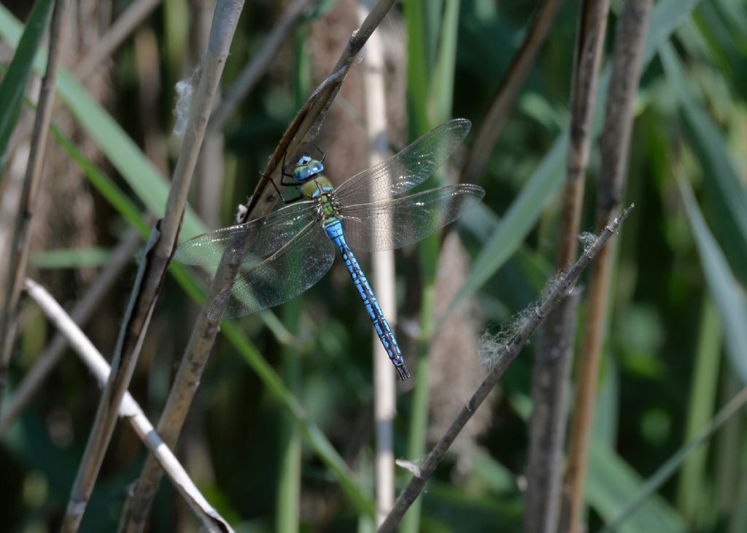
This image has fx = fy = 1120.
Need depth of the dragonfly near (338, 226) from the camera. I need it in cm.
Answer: 40.3 cm
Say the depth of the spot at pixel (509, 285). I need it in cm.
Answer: 42.5 cm
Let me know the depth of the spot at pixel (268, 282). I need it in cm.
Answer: 36.2 cm
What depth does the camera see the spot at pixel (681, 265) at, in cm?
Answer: 58.8 cm
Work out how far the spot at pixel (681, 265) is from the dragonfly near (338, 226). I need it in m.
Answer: 0.254 m
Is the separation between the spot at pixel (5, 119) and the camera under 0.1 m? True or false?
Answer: false
